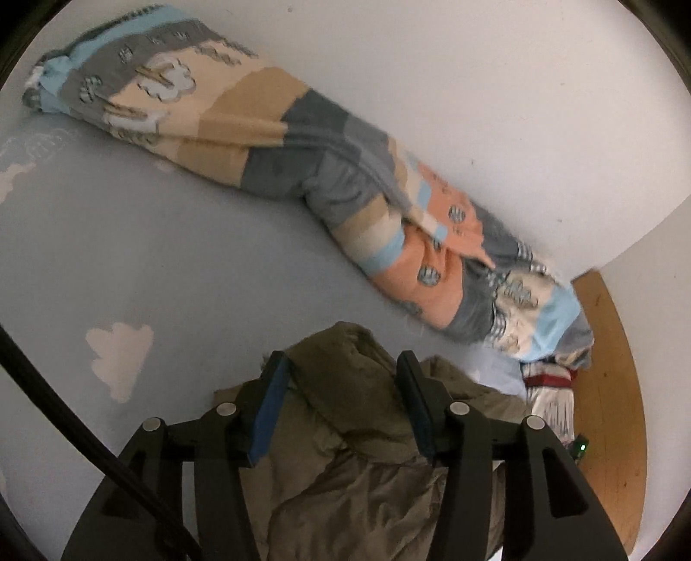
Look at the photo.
Comparing the surface at (478, 316) with the bed located at (173, 259), the nearer to the camera is the bed located at (173, 259).
The z-distance from the camera to the surface at (410, 183) is 46.7 cm.
Relative to the camera, the surface at (535, 108) sits at a depth of 50.0 cm.
The vector from the surface at (120, 247) to the bed located at (173, 259) has a length of 7.4 cm.
Seen from the camera, of the surface at (245, 246) and the surface at (442, 340) the further one is the surface at (442, 340).
